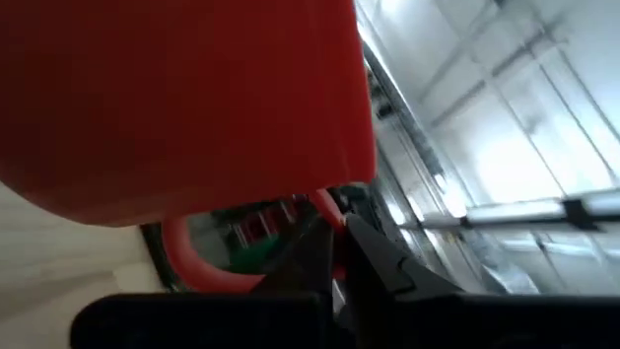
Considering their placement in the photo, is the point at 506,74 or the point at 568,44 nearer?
the point at 568,44

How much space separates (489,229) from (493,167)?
98.4cm

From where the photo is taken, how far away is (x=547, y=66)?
2166mm

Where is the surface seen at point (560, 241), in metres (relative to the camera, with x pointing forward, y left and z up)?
(2.668, -2.124, -0.565)

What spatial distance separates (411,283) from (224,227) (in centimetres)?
392.4

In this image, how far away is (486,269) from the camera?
3276 millimetres

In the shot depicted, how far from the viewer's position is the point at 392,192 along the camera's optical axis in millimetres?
4283

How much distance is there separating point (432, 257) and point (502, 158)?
1.784 meters

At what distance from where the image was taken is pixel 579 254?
2553 mm

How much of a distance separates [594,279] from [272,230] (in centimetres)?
294.2

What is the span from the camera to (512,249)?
128.65 inches

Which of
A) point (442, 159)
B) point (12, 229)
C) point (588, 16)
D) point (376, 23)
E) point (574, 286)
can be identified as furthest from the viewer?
point (376, 23)

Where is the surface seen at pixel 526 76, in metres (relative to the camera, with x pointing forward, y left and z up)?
(2.337, -1.601, 0.724)

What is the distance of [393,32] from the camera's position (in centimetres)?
360.5

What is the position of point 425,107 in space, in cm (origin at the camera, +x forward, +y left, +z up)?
(367.7, -133.0, 76.7)

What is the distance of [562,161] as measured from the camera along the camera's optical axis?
7.698ft

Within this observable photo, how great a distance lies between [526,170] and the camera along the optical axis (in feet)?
8.829

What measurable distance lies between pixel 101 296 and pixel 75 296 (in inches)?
1.78

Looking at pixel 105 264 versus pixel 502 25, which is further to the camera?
pixel 502 25

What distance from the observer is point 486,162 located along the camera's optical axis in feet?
10.227

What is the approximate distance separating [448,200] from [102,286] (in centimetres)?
353.5

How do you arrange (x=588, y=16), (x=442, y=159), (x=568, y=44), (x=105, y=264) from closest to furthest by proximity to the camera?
(x=105, y=264), (x=588, y=16), (x=568, y=44), (x=442, y=159)

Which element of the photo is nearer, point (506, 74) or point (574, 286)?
point (506, 74)
